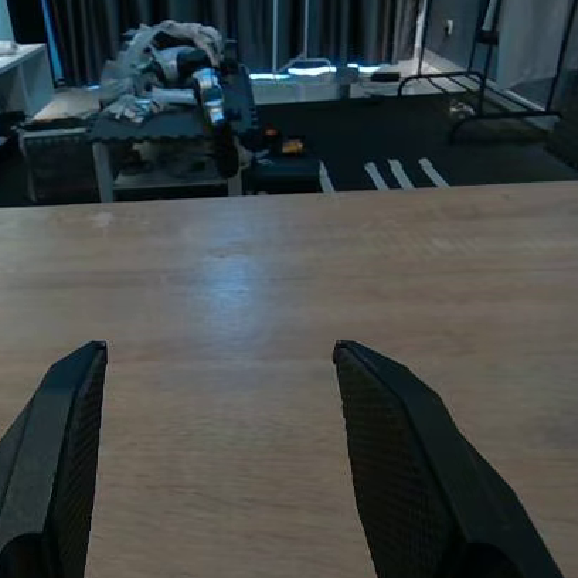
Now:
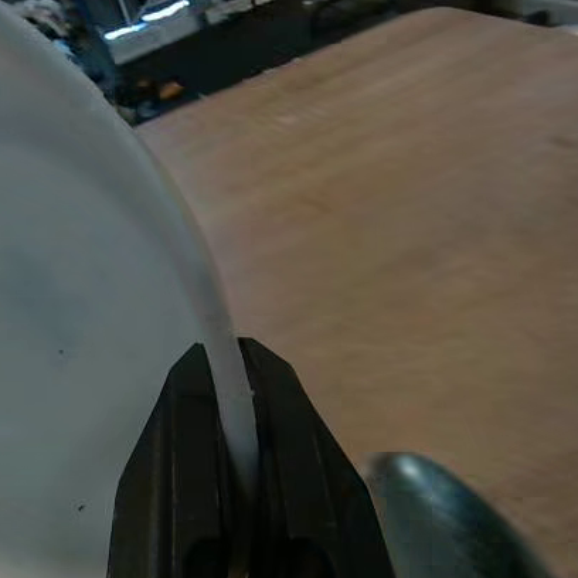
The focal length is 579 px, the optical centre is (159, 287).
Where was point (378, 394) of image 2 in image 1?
hidden
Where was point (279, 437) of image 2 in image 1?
on the gripper
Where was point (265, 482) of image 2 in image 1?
on the gripper
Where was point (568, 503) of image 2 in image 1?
out of view
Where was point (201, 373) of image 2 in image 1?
on the gripper
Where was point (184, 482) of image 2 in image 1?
on the gripper
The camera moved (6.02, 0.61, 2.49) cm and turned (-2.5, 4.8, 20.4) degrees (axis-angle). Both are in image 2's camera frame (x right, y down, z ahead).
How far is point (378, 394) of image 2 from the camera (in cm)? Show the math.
Same point in image 1: hidden, so can't triangulate
Estimated depth ≈ 19.4 cm
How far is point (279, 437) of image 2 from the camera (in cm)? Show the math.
Same point in image 1: it moves with the camera, so can't triangulate
Estimated depth ≈ 7.1 cm
